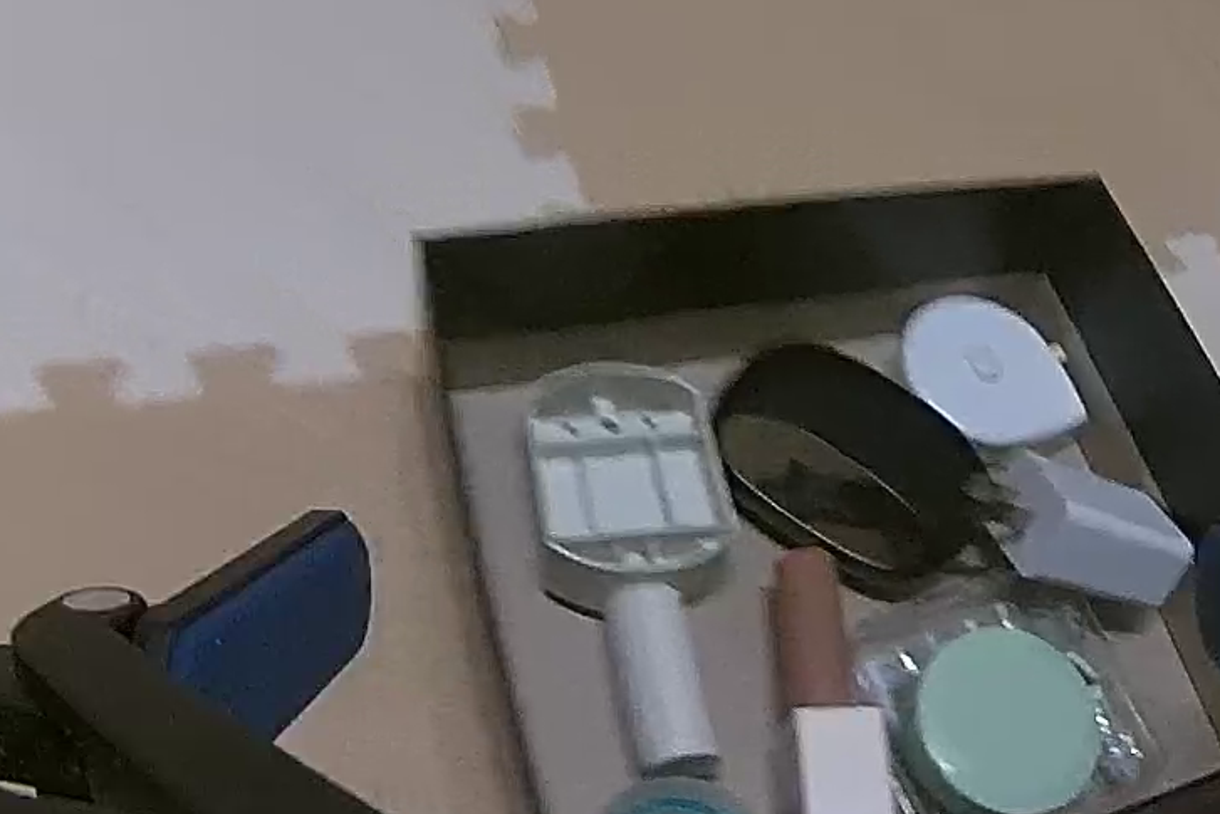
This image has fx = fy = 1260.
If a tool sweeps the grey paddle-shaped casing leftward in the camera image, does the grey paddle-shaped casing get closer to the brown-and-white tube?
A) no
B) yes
A) no
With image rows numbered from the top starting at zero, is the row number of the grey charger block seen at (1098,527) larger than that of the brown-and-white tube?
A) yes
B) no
B) no
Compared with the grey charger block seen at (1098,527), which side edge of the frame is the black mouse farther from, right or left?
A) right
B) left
A) right
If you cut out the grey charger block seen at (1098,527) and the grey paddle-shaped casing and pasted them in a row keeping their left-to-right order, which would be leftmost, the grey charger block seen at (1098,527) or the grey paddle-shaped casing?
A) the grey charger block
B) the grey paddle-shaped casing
B) the grey paddle-shaped casing
